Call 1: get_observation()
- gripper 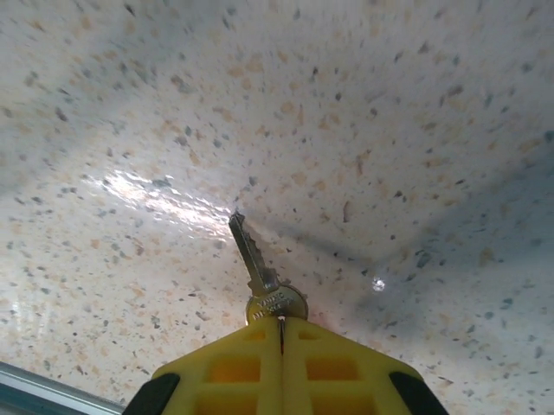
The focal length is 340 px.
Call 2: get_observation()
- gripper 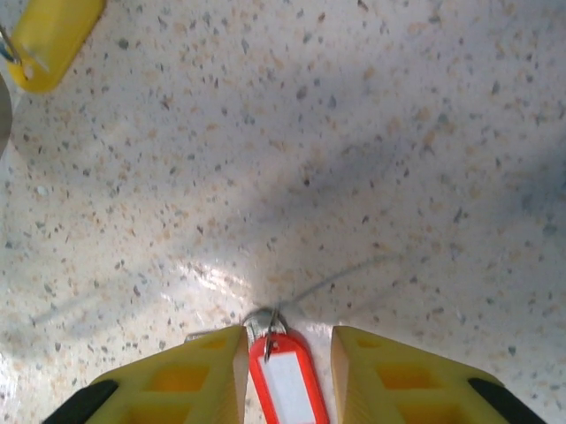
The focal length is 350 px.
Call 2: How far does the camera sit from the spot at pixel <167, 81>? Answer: I'd say 114 mm.
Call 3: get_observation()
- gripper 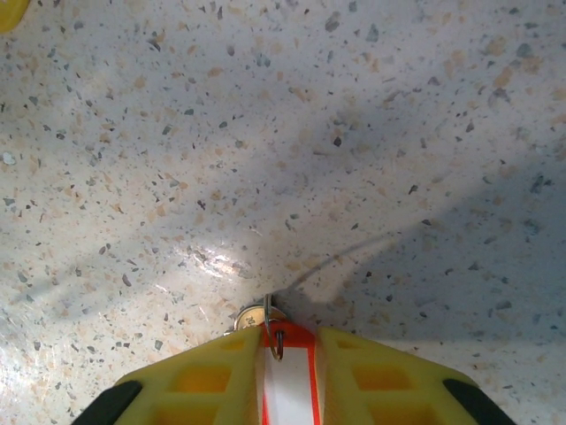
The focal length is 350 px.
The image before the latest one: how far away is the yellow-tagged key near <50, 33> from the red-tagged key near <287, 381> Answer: The distance is about 146 mm.
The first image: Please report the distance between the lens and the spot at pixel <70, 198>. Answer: It's about 104 mm away.
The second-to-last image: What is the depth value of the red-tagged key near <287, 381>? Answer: Somewhere near 123 mm.
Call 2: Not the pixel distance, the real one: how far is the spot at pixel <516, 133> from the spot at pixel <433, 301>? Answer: Around 56 mm.
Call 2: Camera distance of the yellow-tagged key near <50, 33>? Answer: About 117 mm from the camera.
